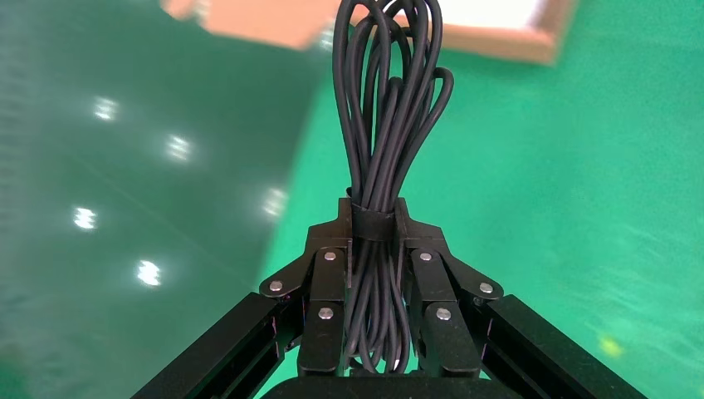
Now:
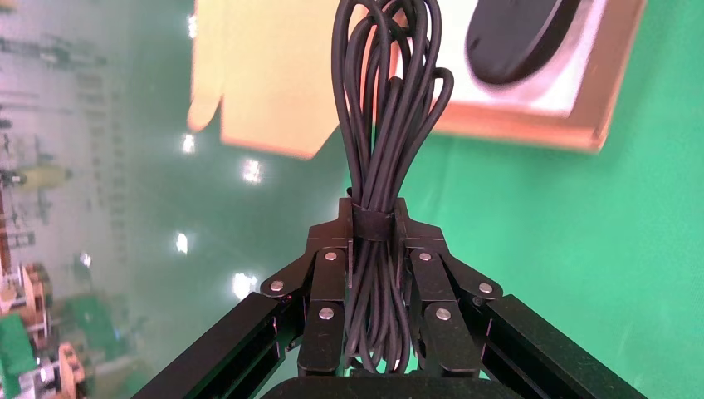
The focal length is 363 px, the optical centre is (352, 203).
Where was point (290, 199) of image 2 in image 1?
[257, 109]
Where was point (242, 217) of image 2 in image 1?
[197, 130]
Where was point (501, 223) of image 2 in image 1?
[460, 126]
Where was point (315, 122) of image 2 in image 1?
[303, 18]
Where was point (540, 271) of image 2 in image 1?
[488, 167]
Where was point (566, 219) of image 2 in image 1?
[515, 121]
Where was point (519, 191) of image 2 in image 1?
[479, 97]
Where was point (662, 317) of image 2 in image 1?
[578, 199]
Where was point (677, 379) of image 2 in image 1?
[582, 250]
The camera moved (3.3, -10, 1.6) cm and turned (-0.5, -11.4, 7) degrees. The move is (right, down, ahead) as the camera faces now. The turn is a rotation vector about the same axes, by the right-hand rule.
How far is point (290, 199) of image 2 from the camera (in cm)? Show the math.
In image 1: (257, 109)
Lens distortion: small
Without the rotation = (257, 109) rotated by (0.5, 11.4, -7) degrees = (321, 116)
Disparity in y = 116 − 199 = -83 px
Pixels from centre = 116 − 203 = -87 px
Depth = (focal length × move down − pixels from centre × move ahead) ÷ disparity = (363 × (-10) − (-87) × 1.6) ÷ (-83) = (-3630 − (-139.2)) ÷ (-83) = -3490.8 ÷ (-83) = 42.1 cm
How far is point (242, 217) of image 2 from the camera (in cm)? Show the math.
In image 1: (197, 130)
Lens distortion: small
Without the rotation = (197, 130) rotated by (0.5, 11.4, -7) degrees = (269, 145)
Disparity in y = 145 − 217 = -72 px
Pixels from centre = 145 − 203 = -58 px
Depth = (focal length × move down − pixels from centre × move ahead) ÷ disparity = (363 × (-10) − (-58) × 1.6) ÷ (-72) = (-3630 − (-92.8)) ÷ (-72) = -3537.2 ÷ (-72) = 49.1 cm
